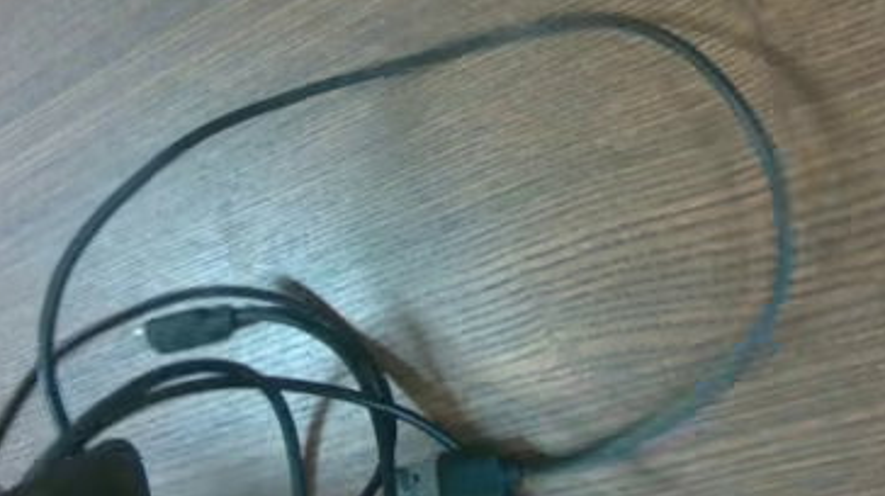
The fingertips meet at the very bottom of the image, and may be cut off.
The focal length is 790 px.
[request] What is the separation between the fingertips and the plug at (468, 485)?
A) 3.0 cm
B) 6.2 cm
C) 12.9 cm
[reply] C)
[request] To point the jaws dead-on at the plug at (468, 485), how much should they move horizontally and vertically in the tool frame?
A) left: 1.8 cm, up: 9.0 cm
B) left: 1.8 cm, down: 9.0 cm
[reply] B)
